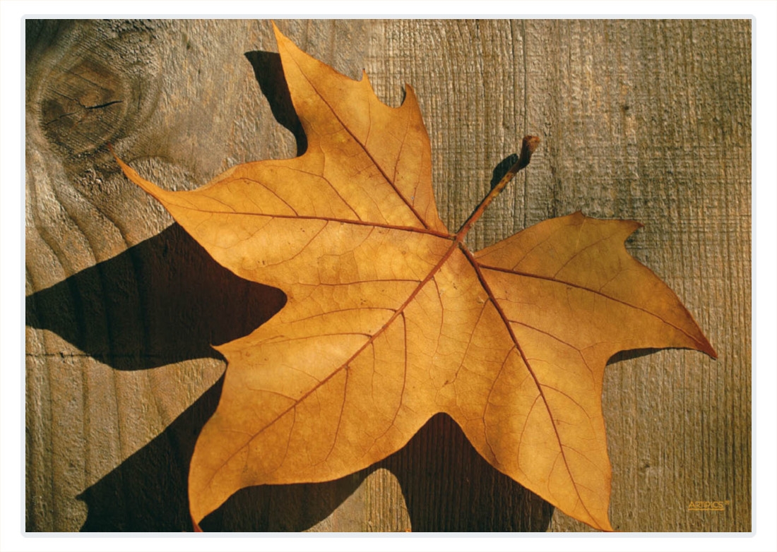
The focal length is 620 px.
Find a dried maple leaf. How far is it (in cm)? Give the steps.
Location: (409, 312)
Edges: (119, 163), (712, 354)
Span in pixels = √((712 − 119)² + (354 − 163)²) = 623 px
True span ≈ 15.2 cm
Distance from the camera = focal length × true span / span in pixels = 620 × 15.2 / 623 = 15.1 cm
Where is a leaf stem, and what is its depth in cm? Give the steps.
Location: (501, 184)
Edges: (456, 240), (537, 138)
Span in pixels = √((537 − 456)² + (240 − 138)²) = 130 px
True span ≈ 3.4 cm
Distance from the camera = focal length × true span / span in pixels = 620 × 3.4 / 130 = 16.2 cm
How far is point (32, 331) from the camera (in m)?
0.167
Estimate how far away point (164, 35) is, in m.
0.171
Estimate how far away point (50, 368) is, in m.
0.167
